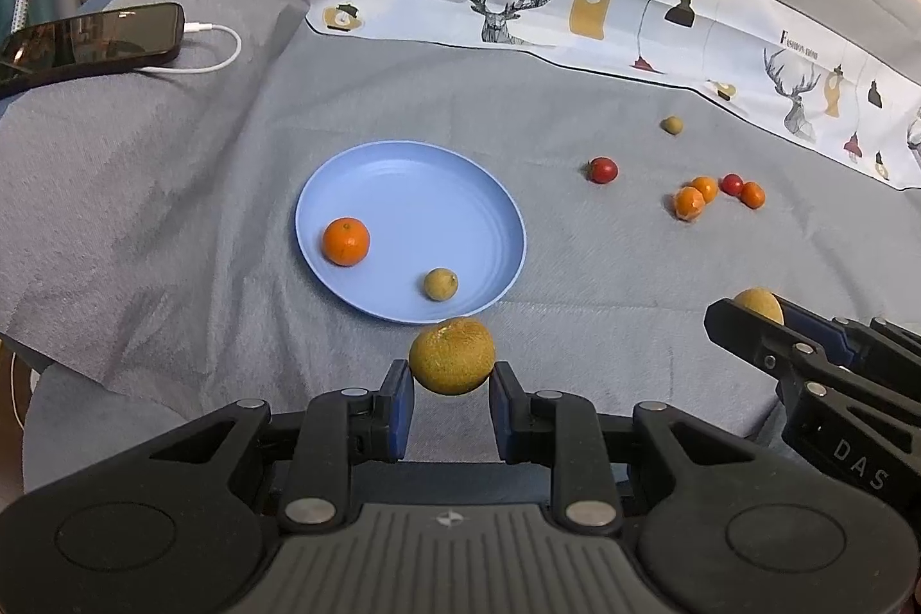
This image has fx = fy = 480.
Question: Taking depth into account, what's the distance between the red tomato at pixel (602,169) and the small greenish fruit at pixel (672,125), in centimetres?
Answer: roughly 19.3 centimetres

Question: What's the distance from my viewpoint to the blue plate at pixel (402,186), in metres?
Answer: Roughly 0.442 metres from the viewpoint.

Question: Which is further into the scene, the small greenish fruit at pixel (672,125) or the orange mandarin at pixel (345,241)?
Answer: The more distant is the small greenish fruit.

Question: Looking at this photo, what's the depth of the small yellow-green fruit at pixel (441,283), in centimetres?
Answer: 37.0 centimetres.

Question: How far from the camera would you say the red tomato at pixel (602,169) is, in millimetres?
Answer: Depth: 509 millimetres.

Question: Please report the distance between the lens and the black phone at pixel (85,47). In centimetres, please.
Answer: Maybe 23.6 centimetres.

